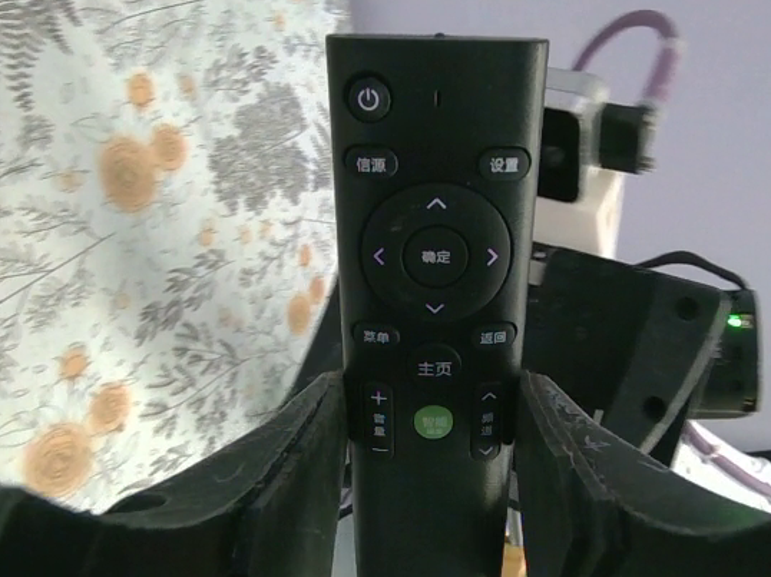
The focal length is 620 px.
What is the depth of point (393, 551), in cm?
15.3
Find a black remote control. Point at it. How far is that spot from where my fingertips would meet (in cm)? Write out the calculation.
Where the fingertips would meet: at (438, 386), depth ≈ 14.9 cm
Black remote control: at (437, 98), depth ≈ 10.9 cm
Ahead = object depth - fingertip depth = 10.9 - 14.9 = -4.0 cm
Right of the fingertips ≈ 0.1 cm
Down from the fingertips ≈ -5.6 cm
Straight-line distance = sqrt(ahead^2 + right^2 + down^2) = sqrt((-4.0)^2 + 0.1^2 + (-5.6)^2) = 6.9 cm
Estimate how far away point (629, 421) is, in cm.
18.1
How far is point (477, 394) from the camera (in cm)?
13.4
